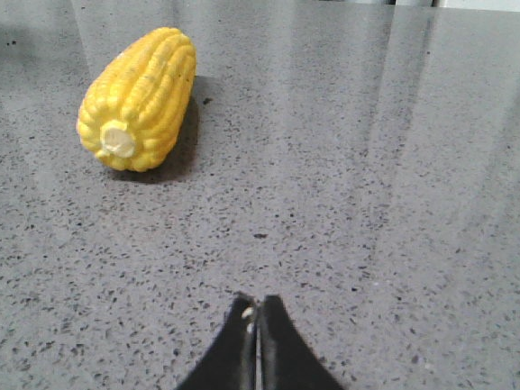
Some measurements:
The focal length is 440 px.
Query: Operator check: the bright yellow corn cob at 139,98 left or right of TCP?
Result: left
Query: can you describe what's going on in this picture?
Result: a yellow object with bumpy rows sits toward the upper left of a speckled surface, which is otherwise mostly bare. the dark tips of a gripper poke in at the bottom edge.
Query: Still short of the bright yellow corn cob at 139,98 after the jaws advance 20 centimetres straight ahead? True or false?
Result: false
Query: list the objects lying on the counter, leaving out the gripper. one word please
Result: corn
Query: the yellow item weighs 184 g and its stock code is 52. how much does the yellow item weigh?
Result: 184 g
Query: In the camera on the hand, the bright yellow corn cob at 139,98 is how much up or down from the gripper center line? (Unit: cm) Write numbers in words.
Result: up by four centimetres
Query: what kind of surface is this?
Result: it's a grey speckled countertop that looks like granite.
